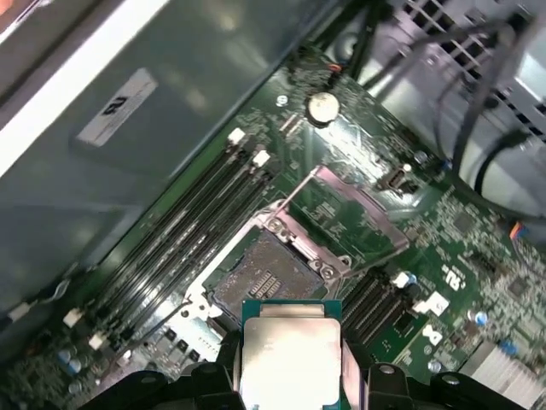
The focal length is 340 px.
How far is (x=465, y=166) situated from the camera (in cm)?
24.3

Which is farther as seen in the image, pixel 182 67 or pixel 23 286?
pixel 23 286

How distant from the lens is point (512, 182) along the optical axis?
9.59 inches

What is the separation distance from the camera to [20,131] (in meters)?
0.072

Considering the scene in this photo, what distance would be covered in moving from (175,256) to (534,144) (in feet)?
0.865

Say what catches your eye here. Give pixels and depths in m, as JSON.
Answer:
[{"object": "cpu", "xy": [290, 359], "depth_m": 0.148}, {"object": "open socket", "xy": [260, 277], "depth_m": 0.219}]

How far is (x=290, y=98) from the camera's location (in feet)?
0.740

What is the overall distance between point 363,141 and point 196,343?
0.568 feet

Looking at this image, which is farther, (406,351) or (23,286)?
(406,351)

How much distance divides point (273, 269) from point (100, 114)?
0.144 metres

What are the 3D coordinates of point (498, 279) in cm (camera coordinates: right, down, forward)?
(15.5, 4.9, 22.9)

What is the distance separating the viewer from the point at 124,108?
4.50 inches

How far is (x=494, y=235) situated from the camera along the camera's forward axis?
0.754ft

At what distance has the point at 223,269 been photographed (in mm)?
219

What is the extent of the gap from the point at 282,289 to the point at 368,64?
0.171 metres

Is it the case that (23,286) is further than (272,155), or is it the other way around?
(272,155)

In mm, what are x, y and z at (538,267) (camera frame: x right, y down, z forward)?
(184, 41, 230)

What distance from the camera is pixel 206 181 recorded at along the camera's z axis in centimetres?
22.0
